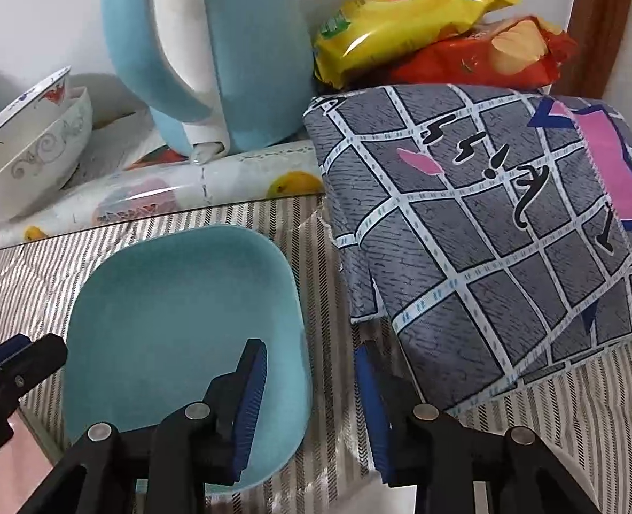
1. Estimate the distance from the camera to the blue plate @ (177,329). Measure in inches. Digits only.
6.8
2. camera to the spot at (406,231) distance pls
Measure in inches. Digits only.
5.1
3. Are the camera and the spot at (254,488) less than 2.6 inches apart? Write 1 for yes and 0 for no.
0
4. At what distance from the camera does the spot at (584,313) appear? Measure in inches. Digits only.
5.8
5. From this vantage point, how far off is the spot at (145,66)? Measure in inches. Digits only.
4.9
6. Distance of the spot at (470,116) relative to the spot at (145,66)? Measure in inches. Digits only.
6.9
